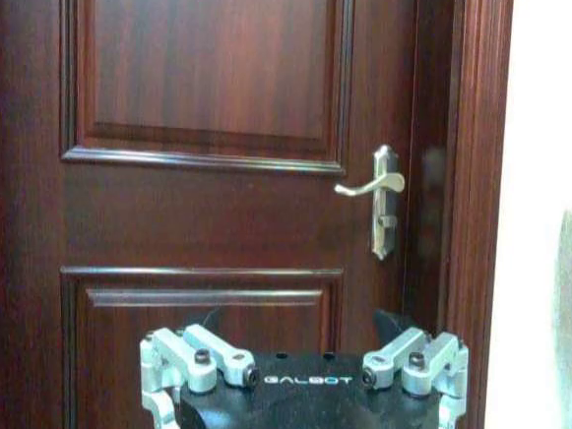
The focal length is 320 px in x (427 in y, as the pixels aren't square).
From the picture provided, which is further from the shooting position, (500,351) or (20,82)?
(500,351)

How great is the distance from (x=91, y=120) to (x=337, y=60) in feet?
1.318

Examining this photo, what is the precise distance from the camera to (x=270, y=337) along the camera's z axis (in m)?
0.559

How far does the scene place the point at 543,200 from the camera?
518 millimetres

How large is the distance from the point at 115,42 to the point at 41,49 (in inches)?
4.11

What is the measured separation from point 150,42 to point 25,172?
0.786 feet

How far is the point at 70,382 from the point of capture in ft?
1.676

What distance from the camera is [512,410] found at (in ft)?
1.750

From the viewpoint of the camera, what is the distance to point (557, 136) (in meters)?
0.515

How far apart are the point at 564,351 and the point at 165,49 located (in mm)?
749

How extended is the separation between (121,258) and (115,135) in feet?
0.479

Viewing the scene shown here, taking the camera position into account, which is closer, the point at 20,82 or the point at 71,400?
the point at 20,82

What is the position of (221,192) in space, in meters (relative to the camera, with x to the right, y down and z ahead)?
(-0.107, -0.027, 0.528)

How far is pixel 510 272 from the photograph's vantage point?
51.6 cm

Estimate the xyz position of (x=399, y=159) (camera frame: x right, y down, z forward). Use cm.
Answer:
(20.1, -7.3, 57.2)

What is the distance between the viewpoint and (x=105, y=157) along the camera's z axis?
0.497 metres

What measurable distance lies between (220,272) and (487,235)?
415 millimetres

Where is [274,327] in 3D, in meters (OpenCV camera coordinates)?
(-0.020, 0.146, 0.559)

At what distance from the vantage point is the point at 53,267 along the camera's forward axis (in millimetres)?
494

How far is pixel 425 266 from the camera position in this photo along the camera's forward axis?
1.746ft
